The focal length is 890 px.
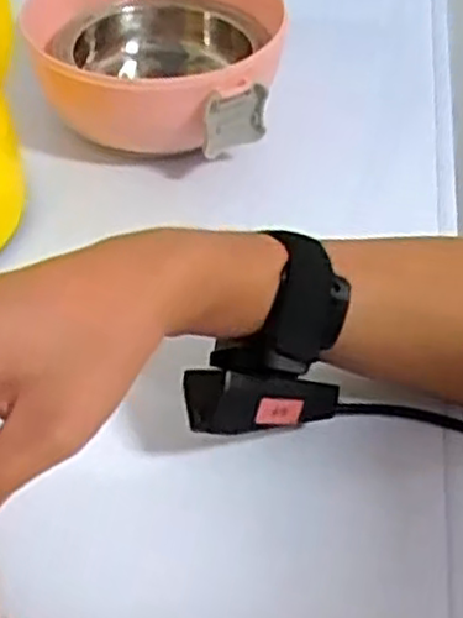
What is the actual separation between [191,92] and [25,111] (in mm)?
108

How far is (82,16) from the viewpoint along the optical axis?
602 millimetres

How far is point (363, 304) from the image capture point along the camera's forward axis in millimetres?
399

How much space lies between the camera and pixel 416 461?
0.43m

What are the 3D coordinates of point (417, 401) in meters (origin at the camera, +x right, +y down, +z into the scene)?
(0.091, 0.045, 0.438)

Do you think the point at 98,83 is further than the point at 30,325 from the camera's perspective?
Yes

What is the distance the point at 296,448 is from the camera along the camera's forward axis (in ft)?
1.42

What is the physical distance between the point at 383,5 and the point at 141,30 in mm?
216

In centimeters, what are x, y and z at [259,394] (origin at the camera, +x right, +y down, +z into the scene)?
(1.2, 3.8, 39.0)

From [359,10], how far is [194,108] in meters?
0.26

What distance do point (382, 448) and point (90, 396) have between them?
0.17m

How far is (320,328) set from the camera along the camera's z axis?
38.3cm

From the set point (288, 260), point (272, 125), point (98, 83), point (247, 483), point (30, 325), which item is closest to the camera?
point (30, 325)

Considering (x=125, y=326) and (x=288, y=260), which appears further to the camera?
(x=288, y=260)

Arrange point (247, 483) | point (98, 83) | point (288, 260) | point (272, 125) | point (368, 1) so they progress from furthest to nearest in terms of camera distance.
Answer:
1. point (272, 125)
2. point (368, 1)
3. point (98, 83)
4. point (247, 483)
5. point (288, 260)

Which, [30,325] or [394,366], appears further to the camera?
[394,366]

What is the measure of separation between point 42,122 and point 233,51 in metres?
0.14

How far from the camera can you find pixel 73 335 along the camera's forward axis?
12.42 inches

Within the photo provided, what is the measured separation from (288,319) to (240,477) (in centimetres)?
9.1

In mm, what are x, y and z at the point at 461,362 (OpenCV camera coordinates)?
(107, 25, 424)

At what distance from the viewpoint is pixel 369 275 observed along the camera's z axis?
1.288 ft

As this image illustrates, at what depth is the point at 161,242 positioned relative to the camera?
0.37m

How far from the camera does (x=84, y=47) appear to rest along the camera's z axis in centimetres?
55.8
